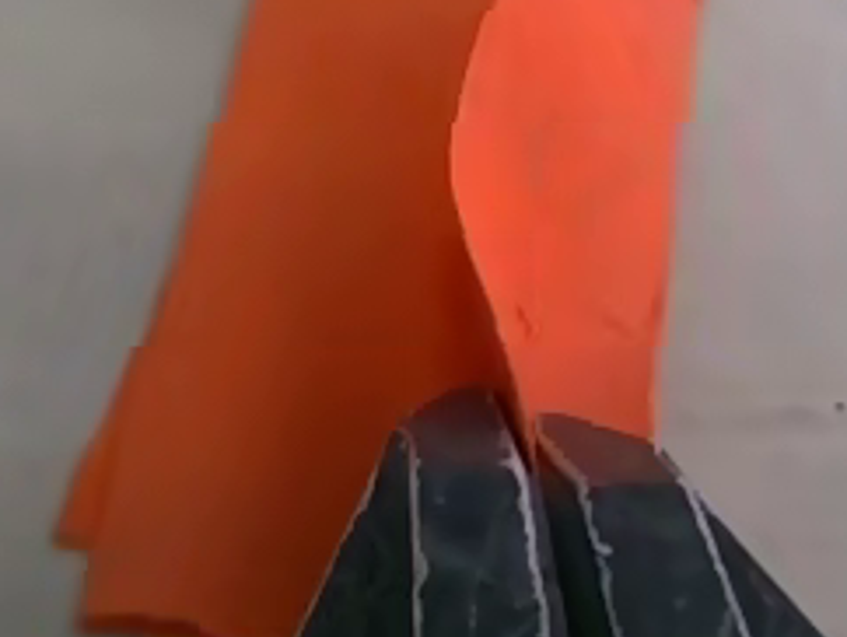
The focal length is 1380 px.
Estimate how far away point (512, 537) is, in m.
0.075
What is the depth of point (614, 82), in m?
0.128
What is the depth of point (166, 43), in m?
0.112
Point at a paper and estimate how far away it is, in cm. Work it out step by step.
Position in the image: (530, 239)
Endpoints: (225, 105), (667, 263)
Apparent span = √((667 − 225)² + (263 − 105)²) = 469 px
True span ≈ 3.9 cm
Distance from the camera = focal length × true span / apparent span = 1380 × 3.9 / 469 = 11.5 cm
